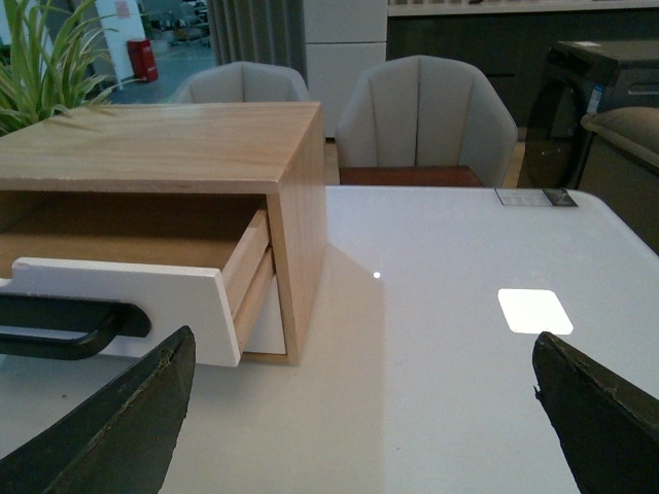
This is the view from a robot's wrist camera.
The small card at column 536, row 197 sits 802 mm from the camera.
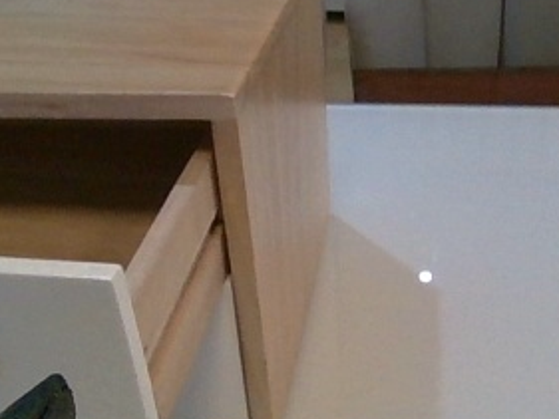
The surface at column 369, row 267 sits 604 mm from the camera.
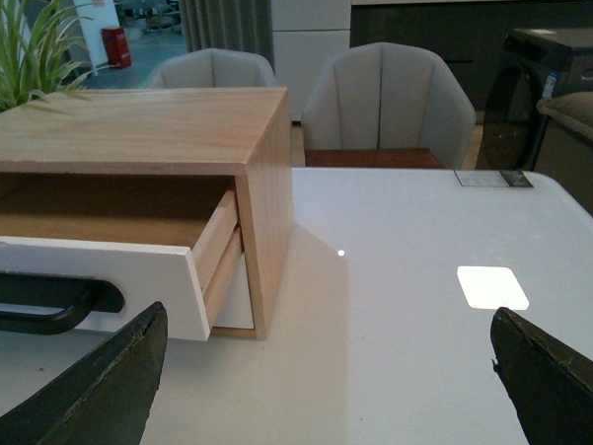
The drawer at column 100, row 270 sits 259 mm from the camera.
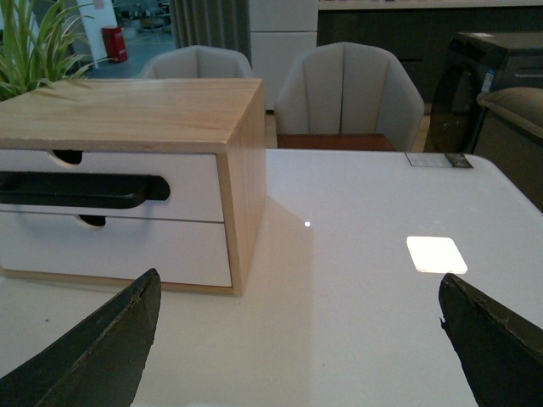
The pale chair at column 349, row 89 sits 1186 mm from the camera.
